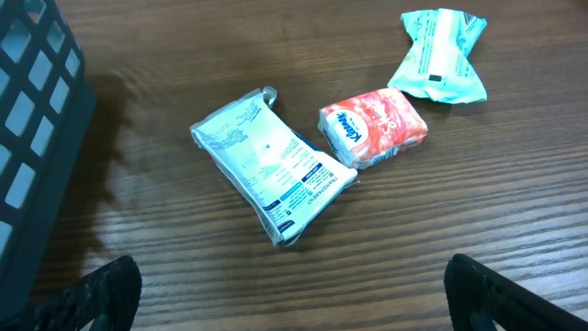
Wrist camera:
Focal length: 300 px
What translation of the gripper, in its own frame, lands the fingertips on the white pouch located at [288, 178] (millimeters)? Left 4 millimeters, down 29 millimeters and forward 116 millimeters
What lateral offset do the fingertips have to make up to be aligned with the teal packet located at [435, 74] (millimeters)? Right 128 millimeters
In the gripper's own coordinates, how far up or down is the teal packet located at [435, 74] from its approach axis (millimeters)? Up 28 millimeters
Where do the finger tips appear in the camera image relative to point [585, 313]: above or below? Above
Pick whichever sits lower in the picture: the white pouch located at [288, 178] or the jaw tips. The jaw tips
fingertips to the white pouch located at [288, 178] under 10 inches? Yep
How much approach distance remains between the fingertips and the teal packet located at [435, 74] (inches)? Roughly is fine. ~8 inches
